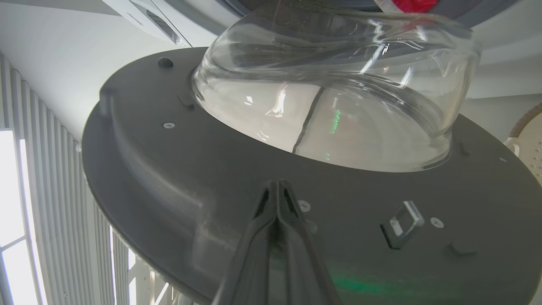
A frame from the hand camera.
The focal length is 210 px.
Camera distance of the spot at pixel [502, 105] (metres)? Answer: roughly 0.490 m
Distance from the spot at pixel [495, 98] to the spot at pixel [490, 81] (metres)? Answer: roughly 0.185 m
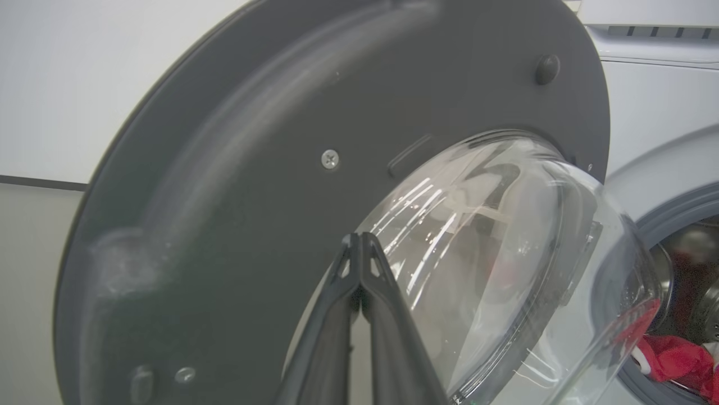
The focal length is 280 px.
Camera distance of the spot at pixel [641, 44] (metres)? Answer: roughly 0.279 m
Distance from the spot at pixel [627, 68] to the spot at pixel [653, 361] (metres)? Answer: roughly 0.408 m
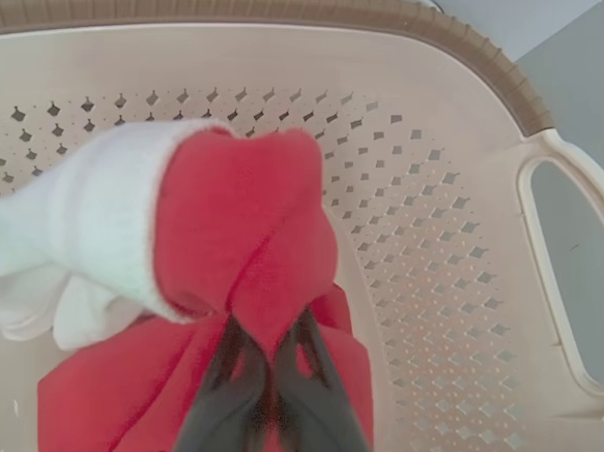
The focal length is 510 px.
Camera distance of the spot at pixel [463, 199] (metres)? Answer: roughly 0.228 m
Distance from the spot at pixel [528, 389] to the spot at pixel [485, 350] (metres)? Answer: roughly 0.024 m
